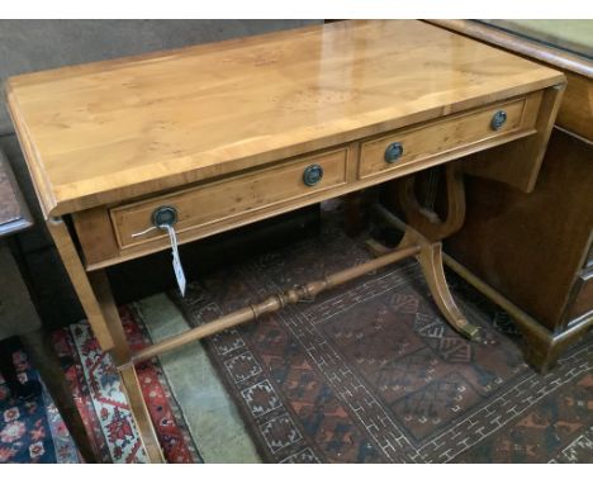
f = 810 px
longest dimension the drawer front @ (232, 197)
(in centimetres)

39.4 cm end to end.

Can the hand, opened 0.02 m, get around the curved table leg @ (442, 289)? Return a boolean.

false

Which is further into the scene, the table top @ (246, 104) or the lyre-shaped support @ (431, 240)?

The lyre-shaped support, I'd say.

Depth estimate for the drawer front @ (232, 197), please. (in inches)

About 53.0 in from the camera.

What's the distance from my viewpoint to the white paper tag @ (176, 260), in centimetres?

Somewhere near 134.7 cm.

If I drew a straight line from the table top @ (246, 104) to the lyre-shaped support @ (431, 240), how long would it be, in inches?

Best guess: 30.2 in.

